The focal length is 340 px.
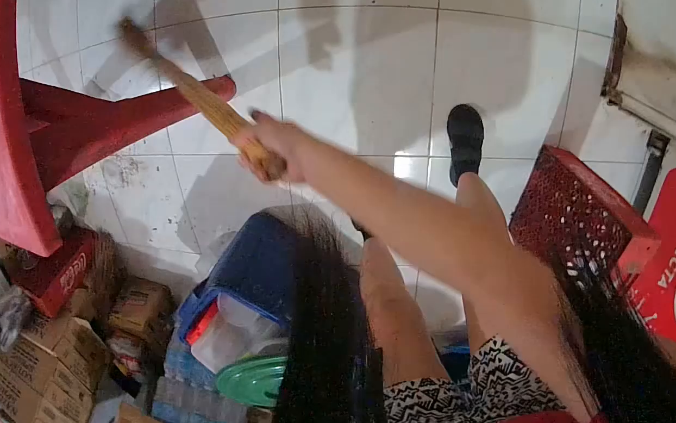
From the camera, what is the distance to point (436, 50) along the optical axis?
0.734 metres

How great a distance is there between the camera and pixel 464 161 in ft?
2.798

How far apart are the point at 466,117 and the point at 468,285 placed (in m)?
0.679

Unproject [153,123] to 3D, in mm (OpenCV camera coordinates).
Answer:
(-372, -158, 573)

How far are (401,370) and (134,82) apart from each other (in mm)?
1037

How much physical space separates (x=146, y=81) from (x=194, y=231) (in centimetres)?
55.0

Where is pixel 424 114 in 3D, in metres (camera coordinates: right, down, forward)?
(0.224, -0.253, 0.829)

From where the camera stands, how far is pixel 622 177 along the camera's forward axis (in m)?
0.950

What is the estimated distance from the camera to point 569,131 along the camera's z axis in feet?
2.639

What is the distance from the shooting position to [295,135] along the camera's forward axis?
318 mm

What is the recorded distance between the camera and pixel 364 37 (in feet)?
2.417

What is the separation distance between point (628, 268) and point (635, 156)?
1.880 ft

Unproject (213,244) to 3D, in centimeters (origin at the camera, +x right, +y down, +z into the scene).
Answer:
(-45.0, 12.6, 114.0)

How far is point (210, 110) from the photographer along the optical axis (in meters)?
0.407

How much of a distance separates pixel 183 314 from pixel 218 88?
65.9cm

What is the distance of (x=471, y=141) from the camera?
826mm

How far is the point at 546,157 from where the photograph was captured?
79.7cm
